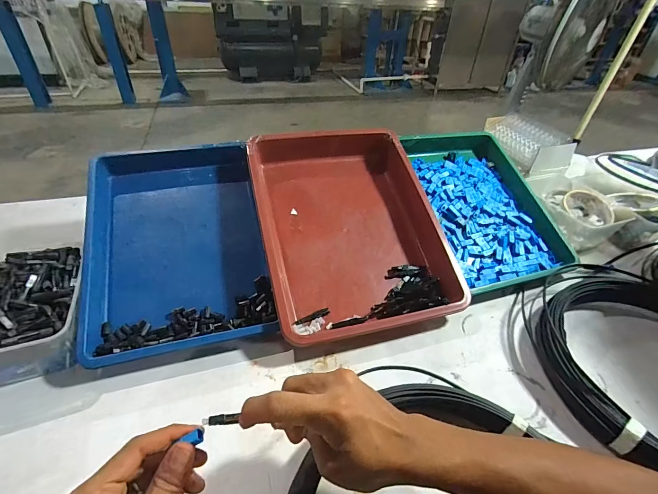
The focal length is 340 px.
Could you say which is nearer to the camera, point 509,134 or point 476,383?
point 476,383

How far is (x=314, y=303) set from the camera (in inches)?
18.84

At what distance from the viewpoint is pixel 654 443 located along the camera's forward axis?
328mm

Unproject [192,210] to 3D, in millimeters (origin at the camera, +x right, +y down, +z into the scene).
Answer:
(-214, -57, 530)

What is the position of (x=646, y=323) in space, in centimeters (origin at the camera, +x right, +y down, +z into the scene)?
(47.5, 11.4, 50.6)

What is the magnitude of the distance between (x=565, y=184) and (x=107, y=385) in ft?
2.839

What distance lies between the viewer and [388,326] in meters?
0.456

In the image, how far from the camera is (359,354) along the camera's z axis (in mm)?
436

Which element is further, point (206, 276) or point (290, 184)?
point (290, 184)

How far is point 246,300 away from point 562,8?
1423 mm

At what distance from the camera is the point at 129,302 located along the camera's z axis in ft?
1.456

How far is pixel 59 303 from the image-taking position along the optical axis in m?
0.383

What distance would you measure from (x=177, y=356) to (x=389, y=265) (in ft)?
1.046

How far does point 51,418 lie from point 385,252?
45.7cm

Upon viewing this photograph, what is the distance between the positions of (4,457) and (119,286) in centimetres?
19.9

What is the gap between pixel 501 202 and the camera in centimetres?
62.2

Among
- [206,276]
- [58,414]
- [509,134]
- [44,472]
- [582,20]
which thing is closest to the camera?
[44,472]

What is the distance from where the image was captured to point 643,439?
0.332 m

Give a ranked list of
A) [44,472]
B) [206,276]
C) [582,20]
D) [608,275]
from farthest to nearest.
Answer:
[582,20] > [608,275] > [206,276] > [44,472]

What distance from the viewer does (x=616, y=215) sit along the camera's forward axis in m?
0.602

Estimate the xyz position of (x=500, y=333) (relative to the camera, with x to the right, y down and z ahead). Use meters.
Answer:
(0.240, 0.121, 0.473)

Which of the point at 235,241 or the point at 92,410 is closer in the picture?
the point at 92,410

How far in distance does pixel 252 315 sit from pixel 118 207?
0.262 meters
